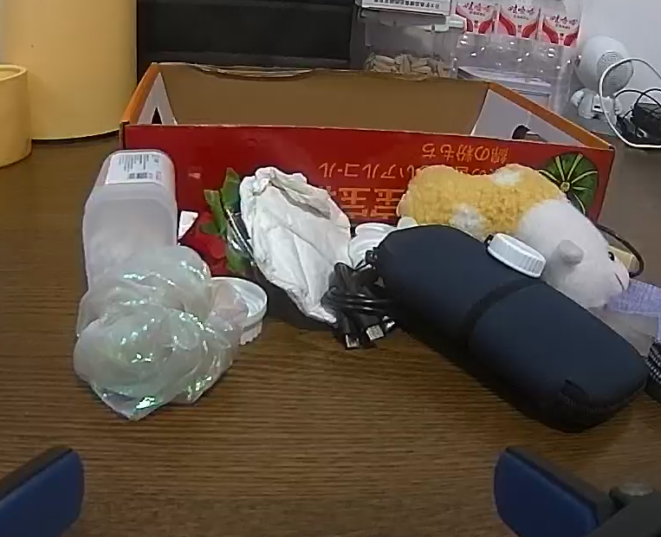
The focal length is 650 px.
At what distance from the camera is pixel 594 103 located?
0.830 metres

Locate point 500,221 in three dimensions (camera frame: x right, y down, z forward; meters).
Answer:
(0.098, -0.028, 0.364)

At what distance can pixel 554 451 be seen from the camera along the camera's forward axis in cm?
24.7

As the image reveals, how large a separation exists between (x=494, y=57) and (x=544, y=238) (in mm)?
538

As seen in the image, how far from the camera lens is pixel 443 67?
71.3 centimetres

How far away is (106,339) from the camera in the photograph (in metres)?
0.231

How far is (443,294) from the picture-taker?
0.957ft

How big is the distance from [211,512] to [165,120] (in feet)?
1.293

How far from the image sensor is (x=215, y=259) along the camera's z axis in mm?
321

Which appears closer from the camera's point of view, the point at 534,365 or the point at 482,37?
the point at 534,365

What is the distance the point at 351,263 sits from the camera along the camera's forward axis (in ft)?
1.168

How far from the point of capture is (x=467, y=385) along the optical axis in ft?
0.928

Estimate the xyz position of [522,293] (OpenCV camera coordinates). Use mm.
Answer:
(89, 11, 290)

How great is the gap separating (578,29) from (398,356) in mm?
676

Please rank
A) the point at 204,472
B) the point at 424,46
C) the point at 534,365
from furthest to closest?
the point at 424,46 → the point at 534,365 → the point at 204,472

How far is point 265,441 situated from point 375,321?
0.282 ft

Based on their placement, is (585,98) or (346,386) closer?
(346,386)
